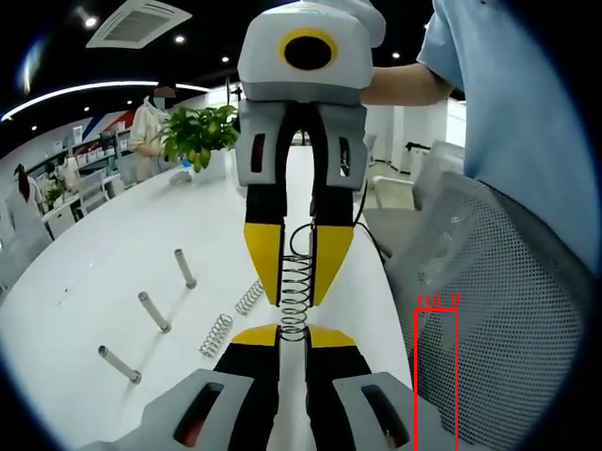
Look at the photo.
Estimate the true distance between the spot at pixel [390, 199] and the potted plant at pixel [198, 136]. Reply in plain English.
roughly 2454 mm
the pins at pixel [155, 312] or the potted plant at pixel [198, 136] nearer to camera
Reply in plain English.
The pins is closer.
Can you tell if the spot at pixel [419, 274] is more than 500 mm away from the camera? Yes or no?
no
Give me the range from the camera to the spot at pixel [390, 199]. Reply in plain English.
I'd say 2420 mm.
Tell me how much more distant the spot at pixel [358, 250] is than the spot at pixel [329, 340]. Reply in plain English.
The spot at pixel [358, 250] sits 224 mm further back.
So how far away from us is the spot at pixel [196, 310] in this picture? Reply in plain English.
Roughly 205 mm from the viewpoint.
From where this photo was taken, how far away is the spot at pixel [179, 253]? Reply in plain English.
212 mm.
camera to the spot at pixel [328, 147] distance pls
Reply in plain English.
Somewhere near 108 mm.
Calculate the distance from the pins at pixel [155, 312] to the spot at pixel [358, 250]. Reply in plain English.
roughly 295 mm
